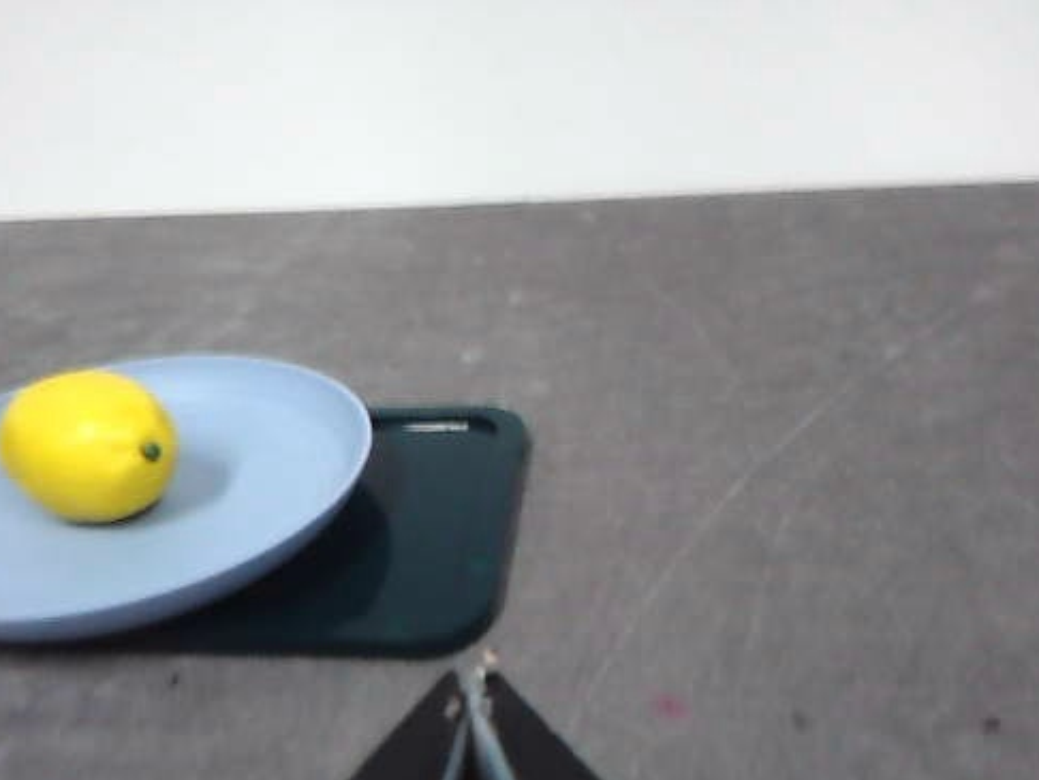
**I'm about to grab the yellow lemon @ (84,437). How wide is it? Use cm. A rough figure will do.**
7 cm

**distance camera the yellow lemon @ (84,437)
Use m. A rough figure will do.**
0.35 m

